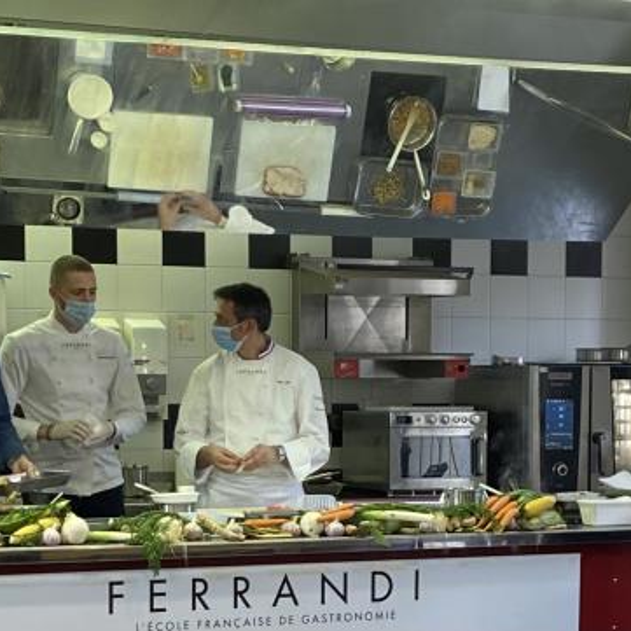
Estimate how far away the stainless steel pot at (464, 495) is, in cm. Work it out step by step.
Edge pixels: (441, 497), (488, 495)
True size ~ 16.1 cm
Size in the image = sqrt((488 - 441)**2 + (497 - 495)**2) = 47 px
Focal length ~ 1170 px
Depth = focal length * true size / size in the image = 1170 * 16.1 / 47 = 400.8 cm
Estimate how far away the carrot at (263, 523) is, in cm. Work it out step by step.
Edge pixels: (242, 523), (288, 521)
True size ~ 14.4 cm
Size in the image = sqrt((288 - 242)**2 + (523 - 521)**2) = 46 px
Depth = focal length * true size / size in the image = 1170 * 14.4 / 46 = 366.3 cm
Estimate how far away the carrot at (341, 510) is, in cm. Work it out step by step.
Edge pixels: (322, 515), (356, 508)
True size ~ 11.3 cm
Size in the image = sqrt((356 - 322)**2 + (515 - 508)**2) = 35 px
Depth = focal length * true size / size in the image = 1170 * 11.3 / 35 = 377.7 cm
